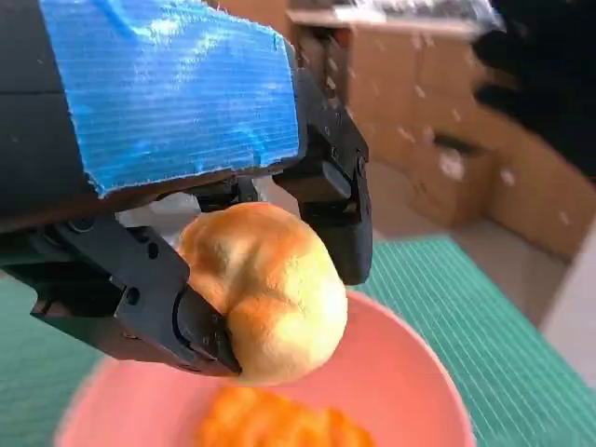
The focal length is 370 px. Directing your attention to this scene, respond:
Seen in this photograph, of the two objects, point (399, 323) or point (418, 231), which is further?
point (418, 231)

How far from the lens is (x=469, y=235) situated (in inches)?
68.09

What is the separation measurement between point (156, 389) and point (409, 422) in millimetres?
151

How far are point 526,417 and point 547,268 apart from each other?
150.0 cm

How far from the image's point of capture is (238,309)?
0.109m

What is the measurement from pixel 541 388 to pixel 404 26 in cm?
211.2

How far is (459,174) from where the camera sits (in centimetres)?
163.8

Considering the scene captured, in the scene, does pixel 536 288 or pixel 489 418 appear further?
pixel 536 288

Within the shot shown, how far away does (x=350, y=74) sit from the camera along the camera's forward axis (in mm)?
2455

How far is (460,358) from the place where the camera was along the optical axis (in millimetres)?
324

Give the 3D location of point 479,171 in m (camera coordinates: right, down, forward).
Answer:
(0.835, -0.247, 1.663)

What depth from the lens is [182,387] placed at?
232mm

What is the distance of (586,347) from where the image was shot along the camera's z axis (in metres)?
0.837

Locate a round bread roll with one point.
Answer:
(265, 290)

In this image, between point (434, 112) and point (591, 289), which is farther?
point (434, 112)

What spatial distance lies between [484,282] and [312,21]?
9.082 feet

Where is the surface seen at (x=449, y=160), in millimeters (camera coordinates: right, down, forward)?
(700, -299, 1670)

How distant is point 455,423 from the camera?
18.3cm
